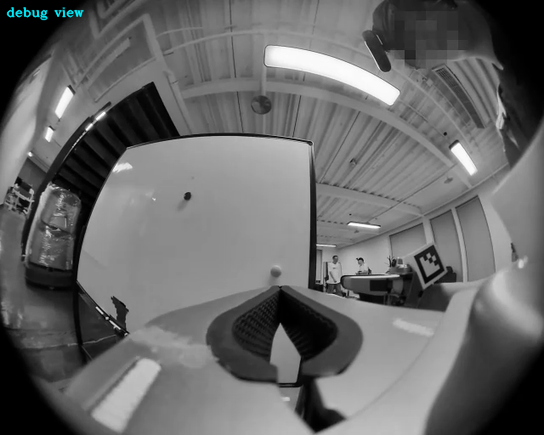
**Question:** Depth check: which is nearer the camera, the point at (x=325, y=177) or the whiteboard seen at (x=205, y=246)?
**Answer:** Comparing how far the point at (x=325, y=177) and the whiteboard seen at (x=205, y=246) are from the camera, the nearer is the whiteboard seen at (x=205, y=246).

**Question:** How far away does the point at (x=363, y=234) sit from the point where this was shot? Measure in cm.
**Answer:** The distance between the lens and the point at (x=363, y=234) is 413.9 cm.

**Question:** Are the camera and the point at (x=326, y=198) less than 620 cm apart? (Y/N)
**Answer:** Y

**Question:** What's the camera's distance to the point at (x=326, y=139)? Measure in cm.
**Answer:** The estimated depth of the point at (x=326, y=139) from the camera is 154.9 cm.

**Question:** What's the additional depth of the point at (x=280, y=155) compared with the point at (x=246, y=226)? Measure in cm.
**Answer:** From the viewpoint, the point at (x=280, y=155) is farther than the point at (x=246, y=226) by approximately 10.1 cm.

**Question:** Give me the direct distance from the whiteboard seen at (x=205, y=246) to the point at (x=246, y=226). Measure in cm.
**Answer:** The direct distance between the whiteboard seen at (x=205, y=246) and the point at (x=246, y=226) works out to 12.5 cm.

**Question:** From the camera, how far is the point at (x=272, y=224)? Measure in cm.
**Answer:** The photo places the point at (x=272, y=224) at a depth of 35.6 cm.

